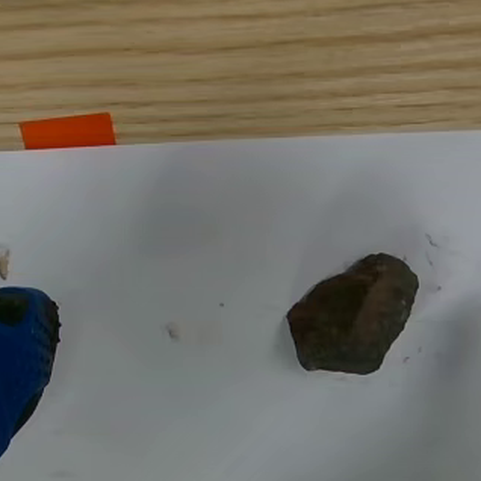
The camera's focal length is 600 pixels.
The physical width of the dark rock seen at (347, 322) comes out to 3.1 cm.
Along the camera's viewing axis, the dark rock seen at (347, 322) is 12.8 cm out.
